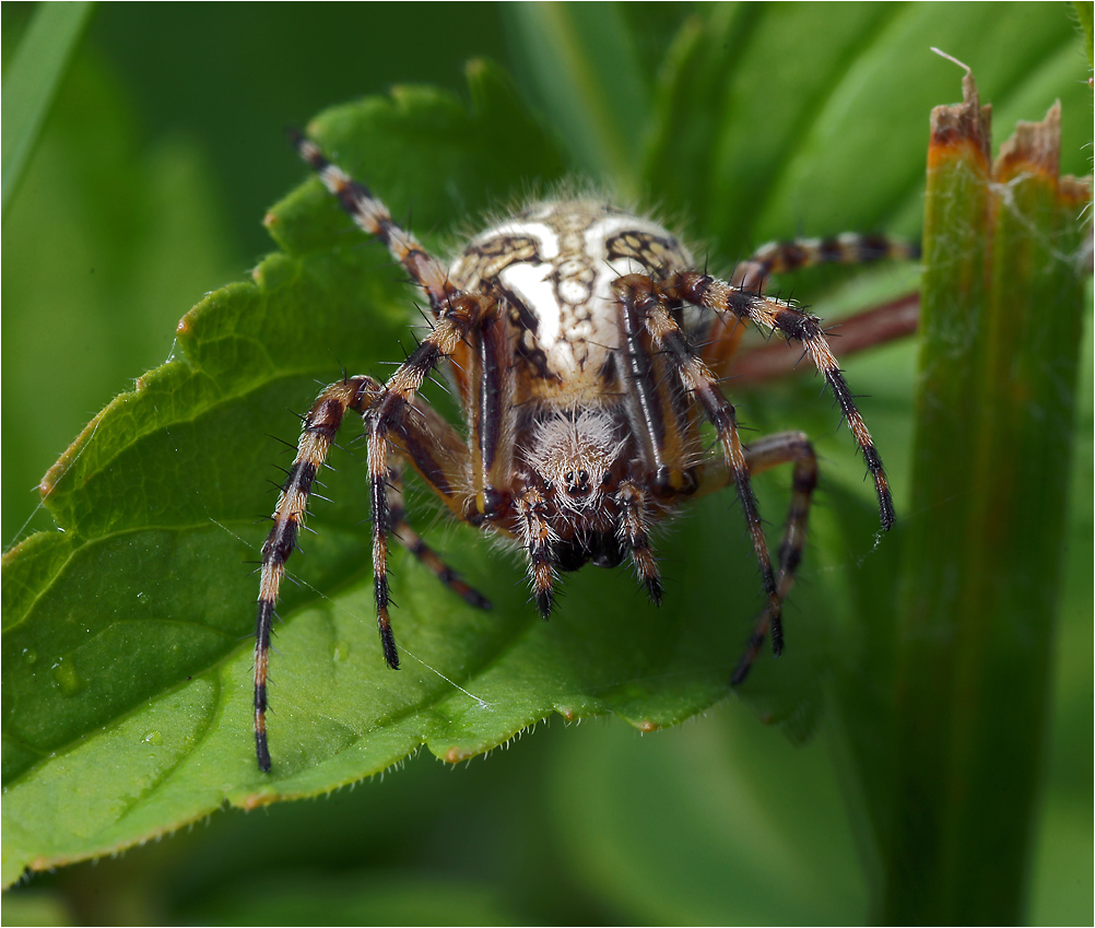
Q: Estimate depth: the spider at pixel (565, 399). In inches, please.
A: 1.8
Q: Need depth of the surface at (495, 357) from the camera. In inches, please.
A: 1.8
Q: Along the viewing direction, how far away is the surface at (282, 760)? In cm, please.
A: 3.8
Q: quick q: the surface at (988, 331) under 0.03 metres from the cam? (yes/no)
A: No.
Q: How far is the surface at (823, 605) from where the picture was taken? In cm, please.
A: 4.9
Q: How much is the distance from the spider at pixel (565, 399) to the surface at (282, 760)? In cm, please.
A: 1.4
